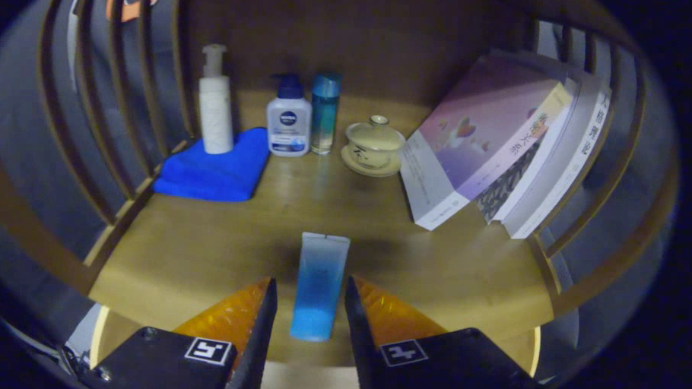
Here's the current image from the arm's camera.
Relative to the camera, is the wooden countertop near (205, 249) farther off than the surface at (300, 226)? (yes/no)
No.
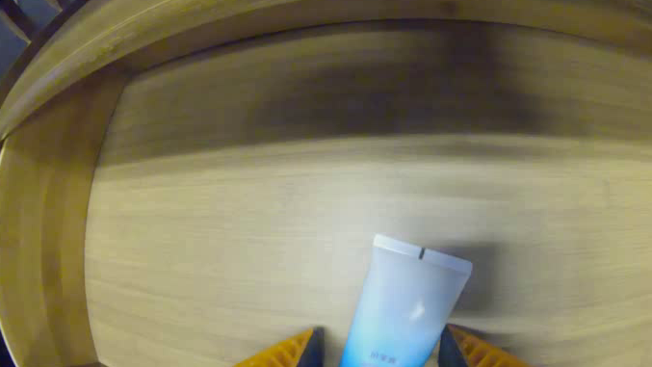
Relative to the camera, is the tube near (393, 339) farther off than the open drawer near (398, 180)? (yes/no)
No.
